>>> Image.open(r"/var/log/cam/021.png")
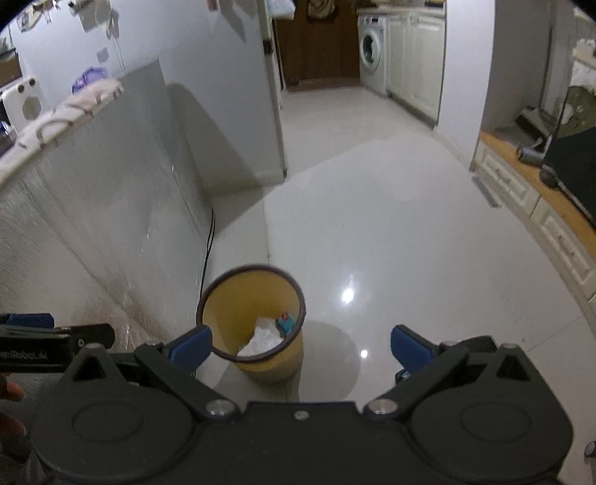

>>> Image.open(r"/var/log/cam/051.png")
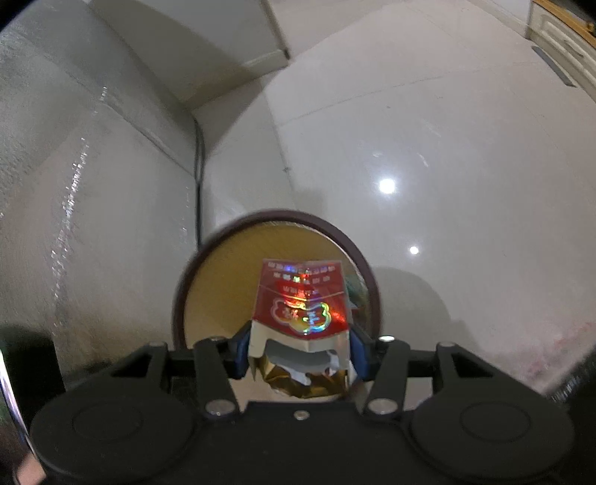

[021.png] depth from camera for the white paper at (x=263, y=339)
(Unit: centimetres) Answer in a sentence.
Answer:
From where the picture was taken, the white paper at (x=263, y=339) is about 67.4 centimeters away.
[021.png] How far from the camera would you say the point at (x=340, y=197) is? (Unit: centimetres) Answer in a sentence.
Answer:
The point at (x=340, y=197) lies at roughly 125.4 centimeters from the camera.
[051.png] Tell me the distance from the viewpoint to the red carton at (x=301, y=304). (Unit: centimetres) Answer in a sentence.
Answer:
Along the camera's viewing axis, the red carton at (x=301, y=304) is 12.9 centimeters out.
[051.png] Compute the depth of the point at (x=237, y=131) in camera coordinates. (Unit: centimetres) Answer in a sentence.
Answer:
From where the picture was taken, the point at (x=237, y=131) is about 76.4 centimeters away.
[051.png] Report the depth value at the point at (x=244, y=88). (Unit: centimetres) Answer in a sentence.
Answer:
The point at (x=244, y=88) appears at a camera distance of 83.0 centimeters.
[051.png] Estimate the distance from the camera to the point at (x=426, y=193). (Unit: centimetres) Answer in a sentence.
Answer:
The z-distance from the camera to the point at (x=426, y=193) is 55.1 centimeters.
